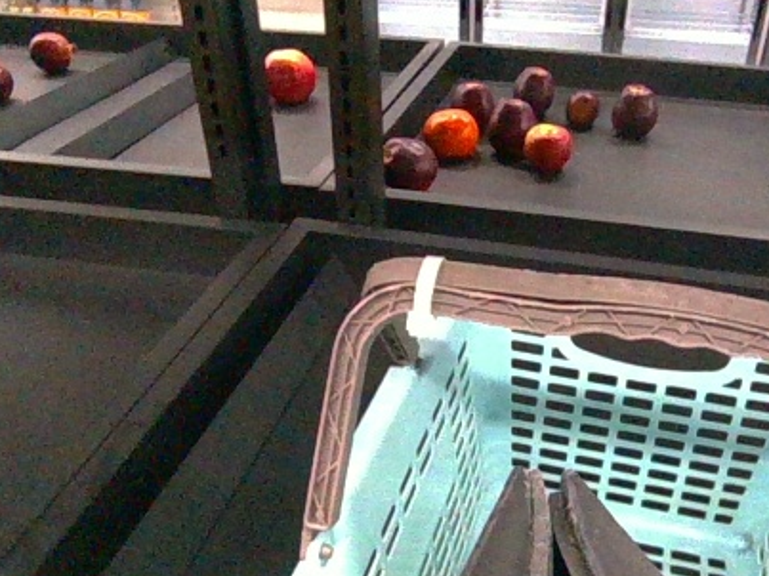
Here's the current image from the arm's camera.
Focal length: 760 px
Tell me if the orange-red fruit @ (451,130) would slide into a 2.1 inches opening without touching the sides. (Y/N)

N.

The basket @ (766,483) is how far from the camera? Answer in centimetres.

The depth is 53.4 centimetres.

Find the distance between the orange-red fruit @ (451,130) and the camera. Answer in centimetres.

About 116.0 centimetres.

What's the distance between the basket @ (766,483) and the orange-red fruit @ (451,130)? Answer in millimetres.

About 787 millimetres apart.

